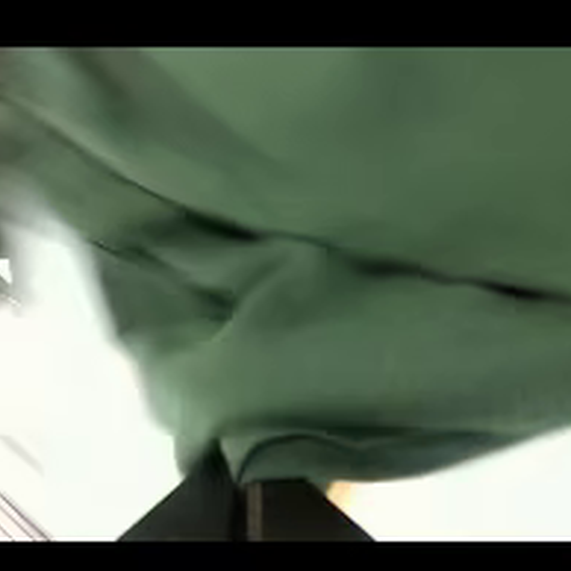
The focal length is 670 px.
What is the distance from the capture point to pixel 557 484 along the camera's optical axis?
216 millimetres

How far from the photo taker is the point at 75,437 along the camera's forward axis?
448 millimetres

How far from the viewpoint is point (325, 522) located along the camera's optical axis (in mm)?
135

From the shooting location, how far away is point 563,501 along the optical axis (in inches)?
8.51

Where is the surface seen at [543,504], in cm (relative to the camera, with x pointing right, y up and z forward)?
(8.3, -7.1, 22.1)

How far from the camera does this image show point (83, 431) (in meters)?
0.438

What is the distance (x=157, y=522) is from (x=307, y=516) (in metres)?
0.031

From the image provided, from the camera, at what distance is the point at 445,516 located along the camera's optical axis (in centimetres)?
24.7

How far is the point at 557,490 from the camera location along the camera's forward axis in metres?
0.216

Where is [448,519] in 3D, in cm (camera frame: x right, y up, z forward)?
(6.0, -8.6, 24.7)

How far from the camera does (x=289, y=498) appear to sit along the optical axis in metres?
0.147

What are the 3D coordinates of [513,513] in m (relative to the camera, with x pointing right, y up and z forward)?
(0.077, -0.077, 0.230)

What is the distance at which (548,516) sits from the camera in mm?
221
